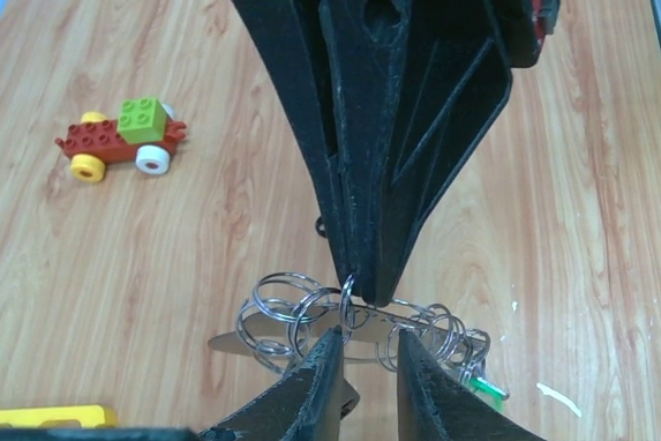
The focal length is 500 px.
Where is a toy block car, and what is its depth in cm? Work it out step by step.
Location: (95, 147)
Edge pixels: (61, 146), (184, 132)
Apparent size = sqrt((184 - 61)^2 + (146 - 132)^2) = 124 px
Physical size: about 11.1 cm
Depth = focal length * physical size / apparent size = 500 * 11.1 / 124 = 44.8 cm
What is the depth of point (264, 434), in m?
0.075
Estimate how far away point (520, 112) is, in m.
0.430
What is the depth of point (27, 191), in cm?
46.9
